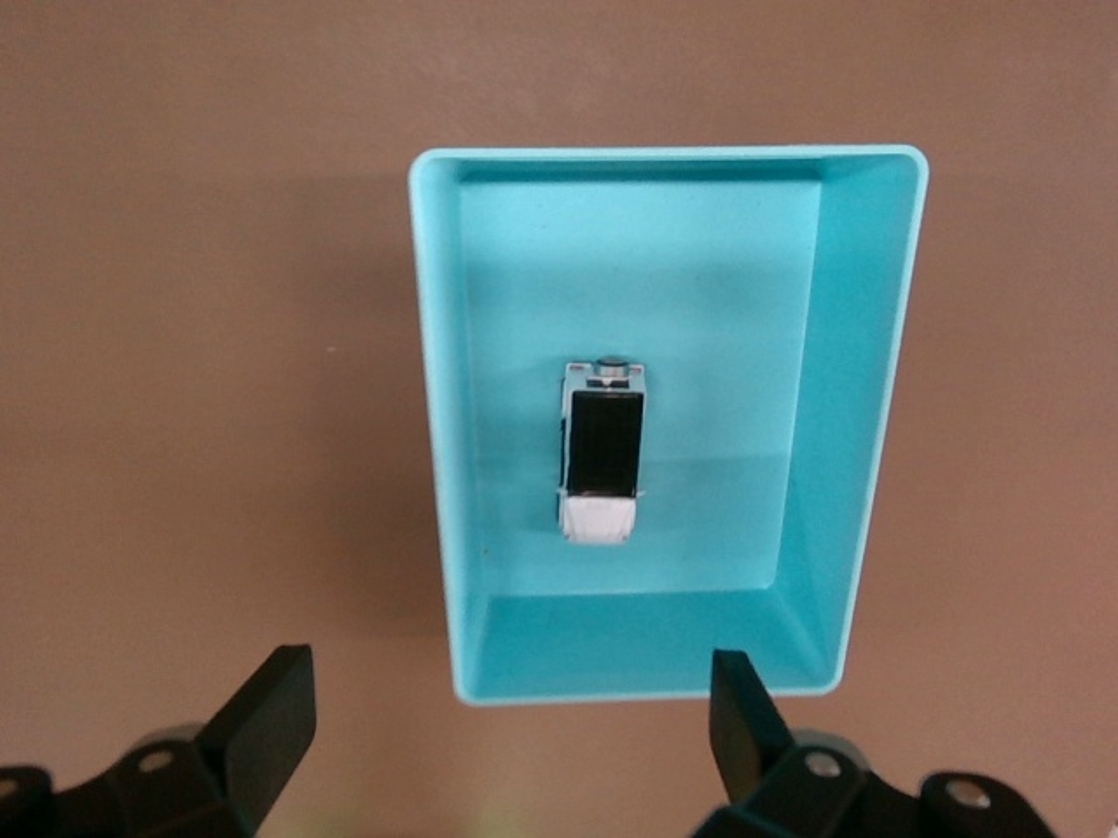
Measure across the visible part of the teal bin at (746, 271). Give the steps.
True size: about 23.9 cm
Opposite edges: (430, 426), (885, 422)
Size in pixels = sqrt((885 - 430)^2 + (426 - 422)^2) = 455 px
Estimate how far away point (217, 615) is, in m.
0.502
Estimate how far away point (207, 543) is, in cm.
48.0
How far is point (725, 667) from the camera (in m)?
0.137
